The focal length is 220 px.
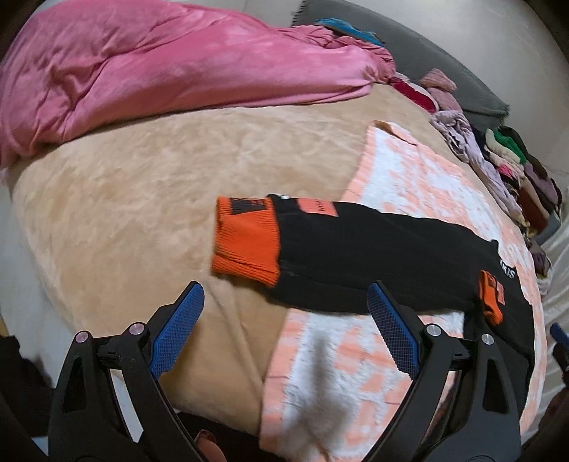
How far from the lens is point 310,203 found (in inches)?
8.96

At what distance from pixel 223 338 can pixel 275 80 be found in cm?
42.5

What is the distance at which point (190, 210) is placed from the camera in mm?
190

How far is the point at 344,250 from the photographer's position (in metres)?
0.19

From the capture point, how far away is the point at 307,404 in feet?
0.39

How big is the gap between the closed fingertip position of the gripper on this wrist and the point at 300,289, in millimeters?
36

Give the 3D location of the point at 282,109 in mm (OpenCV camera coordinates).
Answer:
(-4, -228, 382)

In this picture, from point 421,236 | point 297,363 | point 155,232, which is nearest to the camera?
point 297,363

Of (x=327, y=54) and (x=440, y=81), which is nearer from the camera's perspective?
(x=327, y=54)

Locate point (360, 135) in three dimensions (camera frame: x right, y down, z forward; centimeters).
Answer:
(15.9, -19.0, 40.8)

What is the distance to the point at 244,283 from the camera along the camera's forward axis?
16.1cm

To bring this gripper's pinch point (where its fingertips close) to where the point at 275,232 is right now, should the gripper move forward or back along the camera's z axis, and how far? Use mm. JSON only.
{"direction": "forward", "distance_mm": 46}

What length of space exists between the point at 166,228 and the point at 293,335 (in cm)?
13.6

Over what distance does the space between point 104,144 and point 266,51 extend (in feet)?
1.13

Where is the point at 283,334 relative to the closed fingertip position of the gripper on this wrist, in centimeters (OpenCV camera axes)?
(0.0, 4.3, 1.4)

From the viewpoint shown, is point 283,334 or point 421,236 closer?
point 283,334

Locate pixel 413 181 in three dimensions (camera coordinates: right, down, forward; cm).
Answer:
(23.9, -8.3, 35.1)

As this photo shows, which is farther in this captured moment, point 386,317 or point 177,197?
point 177,197

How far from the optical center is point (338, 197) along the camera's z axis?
0.26 metres

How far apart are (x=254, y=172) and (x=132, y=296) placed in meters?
0.18

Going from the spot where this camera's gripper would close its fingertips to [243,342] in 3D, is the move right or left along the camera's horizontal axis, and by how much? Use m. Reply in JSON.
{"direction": "left", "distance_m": 0.028}

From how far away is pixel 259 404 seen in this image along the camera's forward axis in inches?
4.43

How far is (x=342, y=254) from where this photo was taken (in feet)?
0.63

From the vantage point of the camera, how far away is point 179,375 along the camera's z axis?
0.11 m

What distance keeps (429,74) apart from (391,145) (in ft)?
5.02

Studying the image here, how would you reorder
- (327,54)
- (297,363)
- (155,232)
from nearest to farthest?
1. (297,363)
2. (155,232)
3. (327,54)

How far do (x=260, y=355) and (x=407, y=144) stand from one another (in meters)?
0.57
